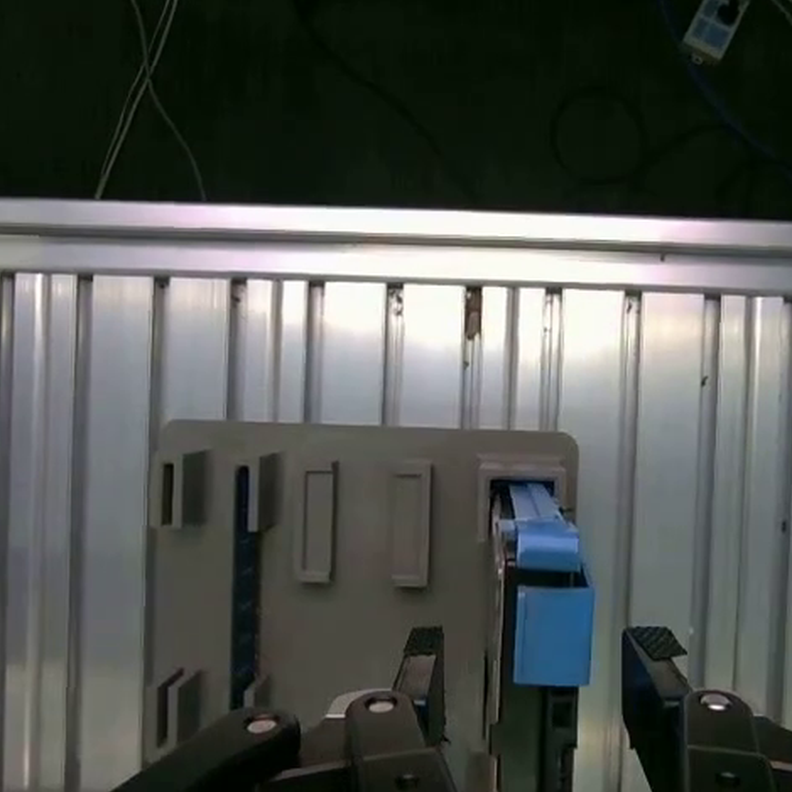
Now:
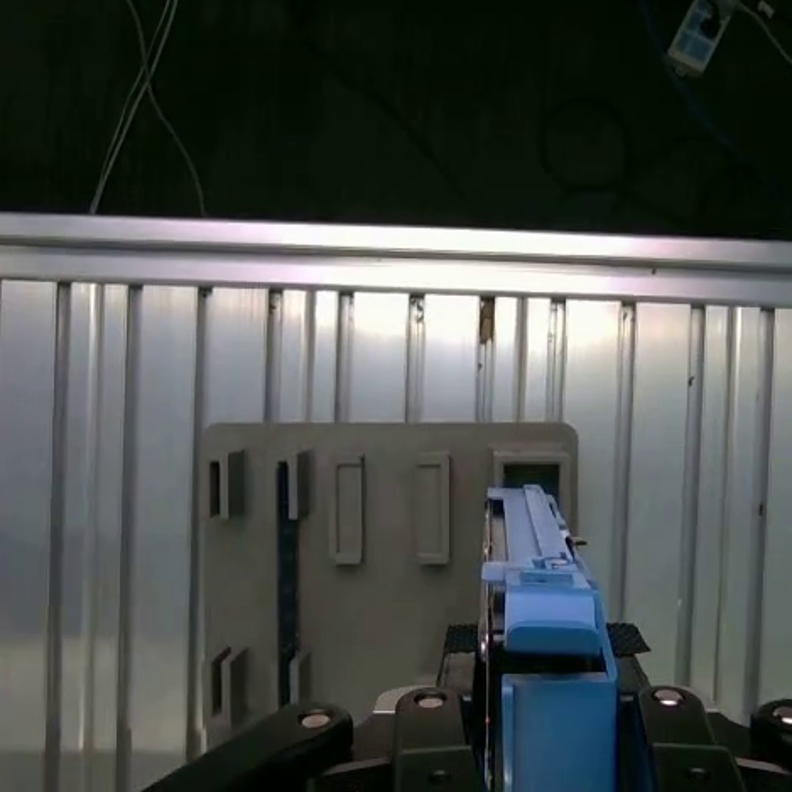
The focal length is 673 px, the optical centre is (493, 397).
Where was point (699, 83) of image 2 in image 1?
[717, 71]
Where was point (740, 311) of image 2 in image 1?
[760, 302]
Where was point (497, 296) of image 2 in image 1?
[485, 286]
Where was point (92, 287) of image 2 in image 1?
[37, 278]
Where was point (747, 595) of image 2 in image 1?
[768, 623]
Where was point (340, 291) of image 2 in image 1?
[309, 281]
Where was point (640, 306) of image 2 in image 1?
[647, 296]
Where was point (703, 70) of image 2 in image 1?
[721, 56]
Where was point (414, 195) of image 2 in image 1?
[420, 190]
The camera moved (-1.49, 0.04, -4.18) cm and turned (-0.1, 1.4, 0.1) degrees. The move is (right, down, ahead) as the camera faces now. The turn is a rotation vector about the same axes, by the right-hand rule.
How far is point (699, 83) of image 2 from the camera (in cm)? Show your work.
Same point in image 1: (717, 71)
Lens distortion: small
Corrected for the turn = (717, 71) rotated by (0.1, -1.4, -0.1) degrees = (698, 72)
Parallax in y = 72 - 83 = -11 px
Pixels from centre = 72 - 397 = -325 px
Depth = (focal length * move down - pixels from centre * move ahead) / parallax = (673 * 0.04 - (-325) * (-4.18)) / (-11) = (26.92 - 1358.5) / (-11) = -1331.58 / (-11) = 121.1 cm
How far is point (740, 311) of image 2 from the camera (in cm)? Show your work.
Same point in image 1: (760, 302)
Lens distortion: small
Corrected for the turn = (760, 302) rotated by (0.1, -1.4, -0.1) degrees = (741, 301)
Parallax in y = 301 - 311 = -10 px
Pixels from centre = 301 - 397 = -96 px
Depth = (focal length * move down - pixels from centre * move ahead) / parallax = (673 * 0.04 - (-96) * (-4.18)) / (-10) = (26.92 - 401.28) / (-10) = -374.36 / (-10) = 37.4 cm
